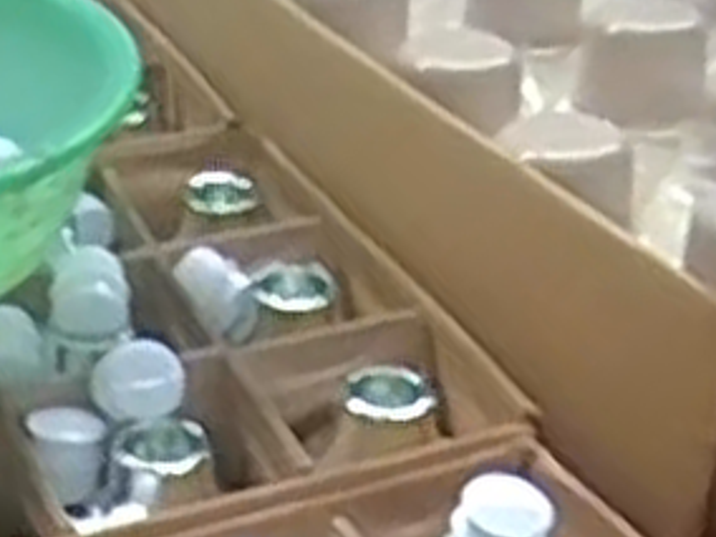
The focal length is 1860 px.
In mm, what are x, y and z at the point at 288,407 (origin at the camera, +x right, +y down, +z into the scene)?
(-34, 68, 913)

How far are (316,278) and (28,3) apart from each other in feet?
0.73

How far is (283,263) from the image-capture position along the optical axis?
3.519 feet

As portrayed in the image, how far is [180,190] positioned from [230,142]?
6.1 centimetres

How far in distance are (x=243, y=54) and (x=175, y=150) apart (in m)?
0.10

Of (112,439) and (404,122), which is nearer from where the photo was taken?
(112,439)

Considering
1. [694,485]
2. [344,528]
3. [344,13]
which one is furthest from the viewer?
[344,13]

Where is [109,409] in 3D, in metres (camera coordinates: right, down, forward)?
(-0.121, 0.069, 0.898)

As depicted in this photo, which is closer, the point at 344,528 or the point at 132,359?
the point at 344,528

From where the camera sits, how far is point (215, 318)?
1027 mm

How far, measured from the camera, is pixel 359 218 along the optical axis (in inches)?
43.37

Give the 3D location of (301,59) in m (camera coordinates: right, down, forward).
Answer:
(-0.035, -0.128, 1.143)

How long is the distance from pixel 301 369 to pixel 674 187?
310 mm

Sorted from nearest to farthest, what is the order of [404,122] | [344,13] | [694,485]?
[694,485]
[404,122]
[344,13]

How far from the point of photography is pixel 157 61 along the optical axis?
4.349 ft

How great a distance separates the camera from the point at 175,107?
4.287 feet

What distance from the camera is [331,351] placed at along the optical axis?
963 millimetres

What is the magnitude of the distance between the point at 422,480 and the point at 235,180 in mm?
304

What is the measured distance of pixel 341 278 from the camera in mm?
1064

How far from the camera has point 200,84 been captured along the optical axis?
1274mm

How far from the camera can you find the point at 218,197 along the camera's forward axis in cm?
111.3

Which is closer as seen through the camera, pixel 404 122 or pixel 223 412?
pixel 223 412

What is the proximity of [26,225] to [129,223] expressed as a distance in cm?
17.6
